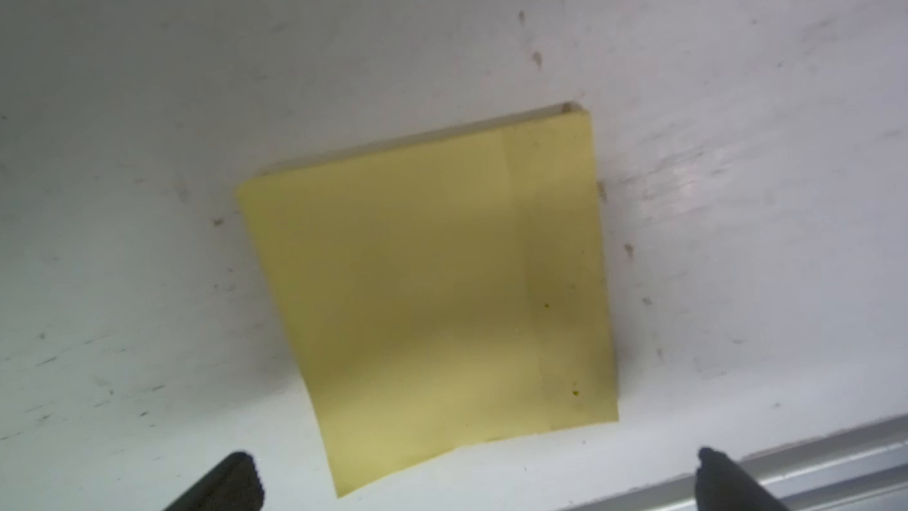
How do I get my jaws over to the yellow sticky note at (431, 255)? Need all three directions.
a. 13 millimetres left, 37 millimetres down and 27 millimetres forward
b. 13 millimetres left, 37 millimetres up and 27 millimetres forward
b
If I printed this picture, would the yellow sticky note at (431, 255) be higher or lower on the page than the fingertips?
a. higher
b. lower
a
